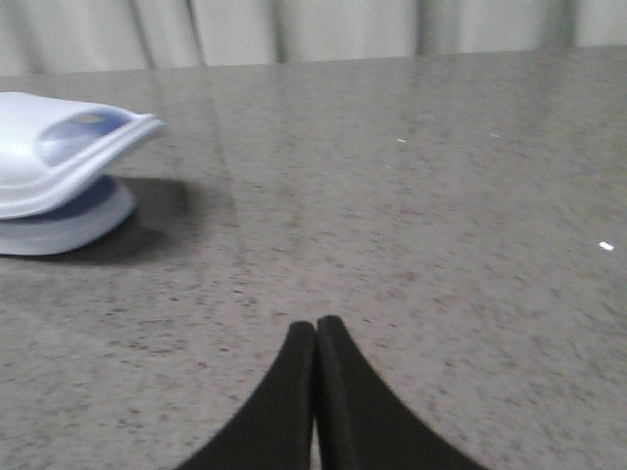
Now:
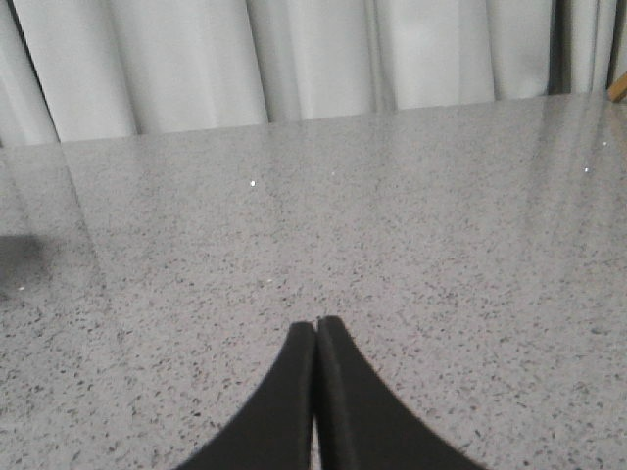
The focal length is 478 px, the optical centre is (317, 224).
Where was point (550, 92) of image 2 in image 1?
out of view
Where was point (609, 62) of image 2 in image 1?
out of view
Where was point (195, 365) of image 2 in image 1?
hidden
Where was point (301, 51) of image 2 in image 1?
out of view
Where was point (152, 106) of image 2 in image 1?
[296, 31]
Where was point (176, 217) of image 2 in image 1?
[320, 178]
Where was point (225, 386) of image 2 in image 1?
hidden
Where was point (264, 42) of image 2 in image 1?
out of view
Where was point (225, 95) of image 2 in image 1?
[375, 22]
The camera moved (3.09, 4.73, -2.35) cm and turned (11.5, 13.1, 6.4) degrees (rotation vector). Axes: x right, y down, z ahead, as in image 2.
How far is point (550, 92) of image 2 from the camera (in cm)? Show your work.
In image 1: out of view, so can't triangulate
Estimated depth ≈ 61.9 cm
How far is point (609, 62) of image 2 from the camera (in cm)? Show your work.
In image 1: out of view, so can't triangulate
Estimated depth ≈ 59.8 cm
